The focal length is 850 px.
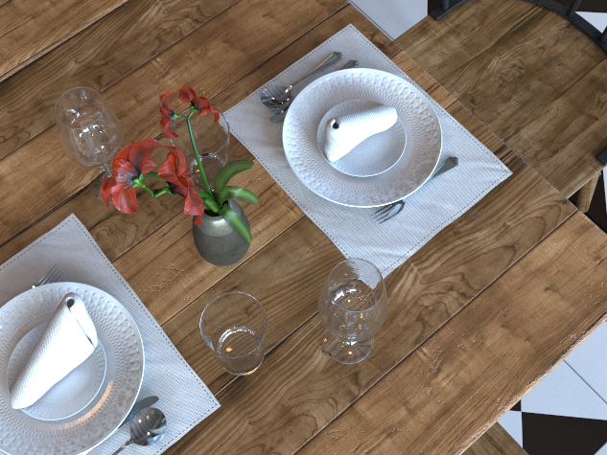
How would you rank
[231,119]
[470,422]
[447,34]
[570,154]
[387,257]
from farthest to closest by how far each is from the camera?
[447,34] > [570,154] > [231,119] > [387,257] > [470,422]

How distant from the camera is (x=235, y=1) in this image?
136 cm

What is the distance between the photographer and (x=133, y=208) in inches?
36.5

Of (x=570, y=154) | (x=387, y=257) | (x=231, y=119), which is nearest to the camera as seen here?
(x=387, y=257)

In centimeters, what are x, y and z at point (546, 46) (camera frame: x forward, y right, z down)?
(166, 47, -35)

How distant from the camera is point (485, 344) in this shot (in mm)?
1139

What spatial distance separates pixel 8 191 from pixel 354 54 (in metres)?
0.56

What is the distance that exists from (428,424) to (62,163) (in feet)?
2.07

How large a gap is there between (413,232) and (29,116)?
606 millimetres

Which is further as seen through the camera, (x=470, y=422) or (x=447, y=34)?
(x=447, y=34)

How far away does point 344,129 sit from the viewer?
1119mm

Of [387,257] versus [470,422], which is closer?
[470,422]

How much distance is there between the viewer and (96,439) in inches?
42.4

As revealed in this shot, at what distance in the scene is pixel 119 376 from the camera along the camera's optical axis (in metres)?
1.12

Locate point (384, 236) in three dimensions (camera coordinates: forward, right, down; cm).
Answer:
(120, 11, 1)

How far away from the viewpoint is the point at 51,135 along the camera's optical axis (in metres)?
1.26

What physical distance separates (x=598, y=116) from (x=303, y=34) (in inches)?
24.3

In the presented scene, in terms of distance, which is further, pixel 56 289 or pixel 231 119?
pixel 231 119

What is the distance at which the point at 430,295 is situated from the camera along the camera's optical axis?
117cm

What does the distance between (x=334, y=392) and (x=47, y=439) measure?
367 millimetres

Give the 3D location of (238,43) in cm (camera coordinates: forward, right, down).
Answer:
(133, -10, -29)

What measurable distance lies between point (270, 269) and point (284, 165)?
162 millimetres

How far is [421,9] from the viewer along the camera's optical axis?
2.28 m
